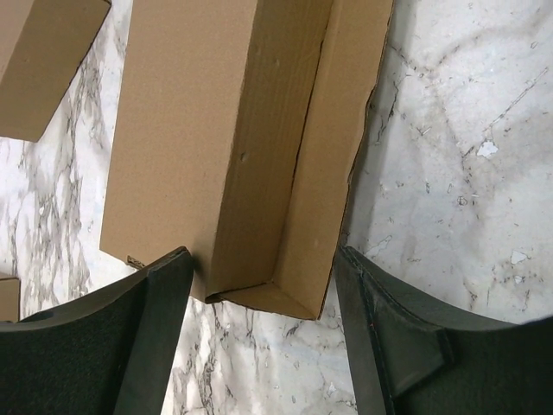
> Question for the scene: gripper goes 60 mm ahead in its facing direction — is the box at (240,116) still beyond it? Return a boolean.
False
> Right or left: which way to slide the gripper toward the cardboard at (47,35)?
Left
> How much lateral travel brings the tool tip in line with the box at (240,116)? Report lengths in millimeters.
9 mm left
> Still short of the cardboard at (47,35) after the jaws advance 470 mm straight ahead? Return a boolean.
False
